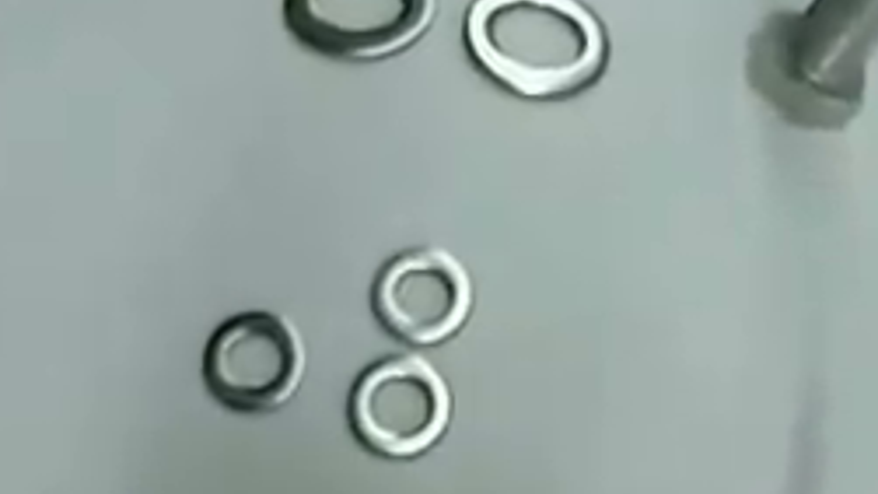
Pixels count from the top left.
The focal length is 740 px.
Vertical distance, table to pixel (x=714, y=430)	0 mm.
